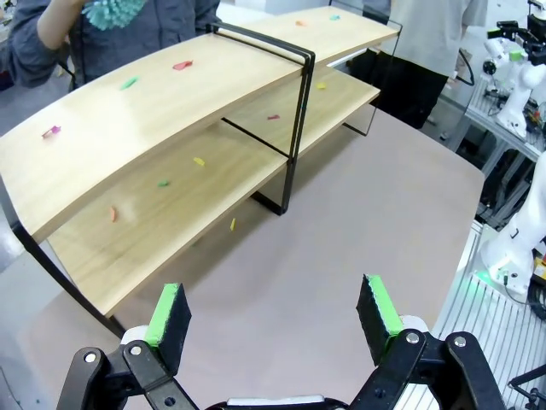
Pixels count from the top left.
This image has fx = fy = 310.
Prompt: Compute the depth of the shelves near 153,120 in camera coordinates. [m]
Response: It's roughly 0.298 metres from the lens.

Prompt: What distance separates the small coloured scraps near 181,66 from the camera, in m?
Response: Around 0.375 metres.

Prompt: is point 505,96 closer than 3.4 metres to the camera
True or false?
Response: True.

